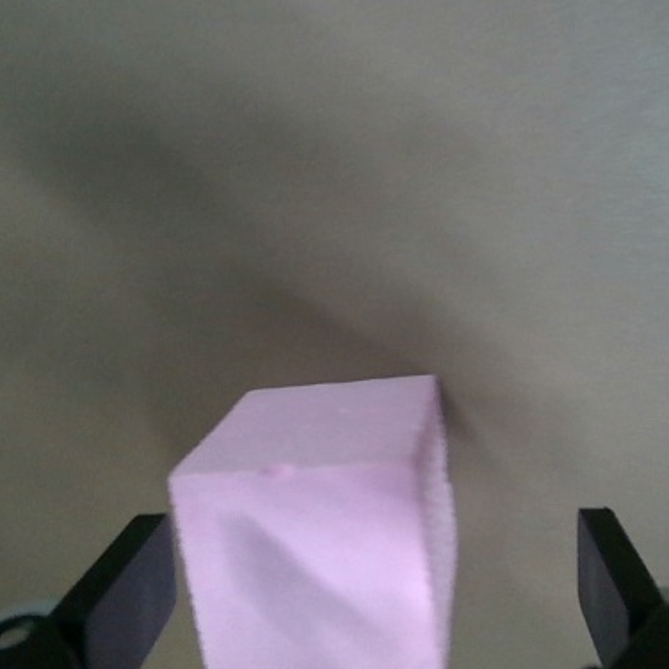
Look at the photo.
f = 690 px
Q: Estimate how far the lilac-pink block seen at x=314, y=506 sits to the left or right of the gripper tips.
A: 1.5 centimeters left
